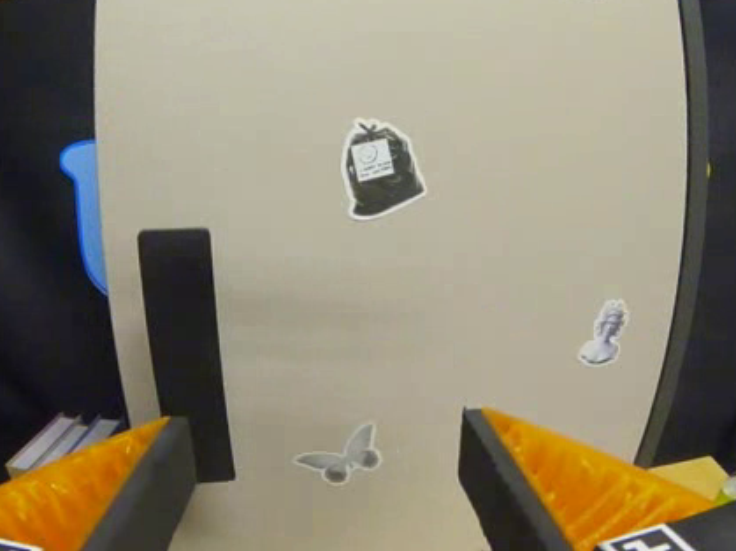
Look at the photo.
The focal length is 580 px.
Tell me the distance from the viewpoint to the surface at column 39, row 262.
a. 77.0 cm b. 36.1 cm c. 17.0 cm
a
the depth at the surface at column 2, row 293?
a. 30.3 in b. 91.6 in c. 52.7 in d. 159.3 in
a
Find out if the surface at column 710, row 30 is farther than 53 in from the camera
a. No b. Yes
a
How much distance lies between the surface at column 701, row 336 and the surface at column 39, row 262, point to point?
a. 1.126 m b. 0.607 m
a
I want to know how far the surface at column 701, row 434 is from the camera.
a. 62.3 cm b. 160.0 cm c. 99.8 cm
c
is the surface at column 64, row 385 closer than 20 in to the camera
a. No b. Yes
a
